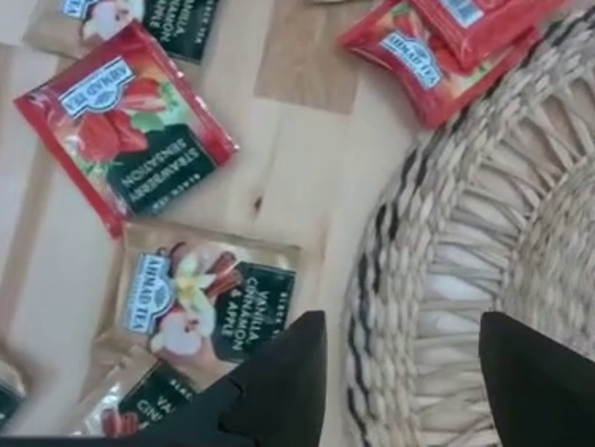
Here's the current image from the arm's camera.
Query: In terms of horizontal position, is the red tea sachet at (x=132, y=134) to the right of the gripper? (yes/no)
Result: No.
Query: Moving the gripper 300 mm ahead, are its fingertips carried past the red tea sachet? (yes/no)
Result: Yes.
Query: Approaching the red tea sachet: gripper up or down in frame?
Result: Up.
